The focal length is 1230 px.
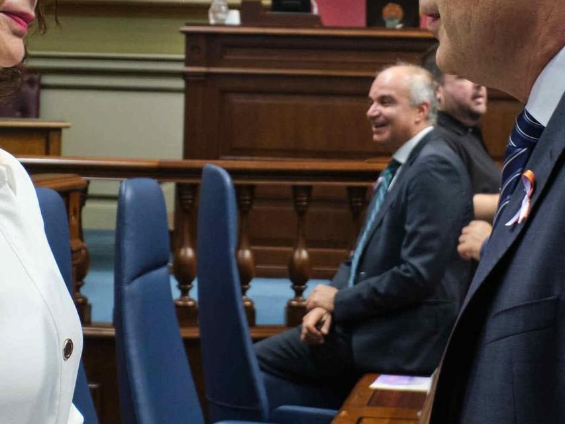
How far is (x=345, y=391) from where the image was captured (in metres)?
4.03

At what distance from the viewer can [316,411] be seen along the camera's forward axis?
3.41 m

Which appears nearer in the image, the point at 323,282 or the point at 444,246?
the point at 444,246

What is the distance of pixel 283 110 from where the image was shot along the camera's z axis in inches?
267

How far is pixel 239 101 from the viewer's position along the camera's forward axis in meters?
6.83

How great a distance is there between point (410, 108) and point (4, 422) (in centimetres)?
305

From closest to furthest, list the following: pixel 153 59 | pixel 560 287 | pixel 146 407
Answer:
pixel 560 287, pixel 146 407, pixel 153 59

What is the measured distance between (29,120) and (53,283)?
6.14 metres

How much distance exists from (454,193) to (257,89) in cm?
318

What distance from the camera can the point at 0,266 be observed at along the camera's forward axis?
120cm

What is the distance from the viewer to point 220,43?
6.88 m

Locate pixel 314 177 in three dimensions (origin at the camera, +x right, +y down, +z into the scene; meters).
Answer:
(0.12, -0.13, 4.53)

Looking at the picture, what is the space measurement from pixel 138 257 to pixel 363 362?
1.40 meters

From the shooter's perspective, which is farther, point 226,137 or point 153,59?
point 153,59

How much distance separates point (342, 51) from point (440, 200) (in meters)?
3.16

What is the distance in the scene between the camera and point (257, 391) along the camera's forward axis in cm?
317

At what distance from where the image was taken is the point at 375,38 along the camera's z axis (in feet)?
22.3

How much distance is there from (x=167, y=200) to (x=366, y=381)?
594 centimetres

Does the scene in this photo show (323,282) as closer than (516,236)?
No

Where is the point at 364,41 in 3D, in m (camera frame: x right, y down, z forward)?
(0.45, -0.94, 6.78)

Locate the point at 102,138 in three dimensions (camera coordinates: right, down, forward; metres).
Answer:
(-1.36, -0.56, 9.24)

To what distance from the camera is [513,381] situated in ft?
3.02

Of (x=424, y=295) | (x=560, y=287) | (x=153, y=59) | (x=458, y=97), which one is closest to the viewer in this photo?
(x=560, y=287)
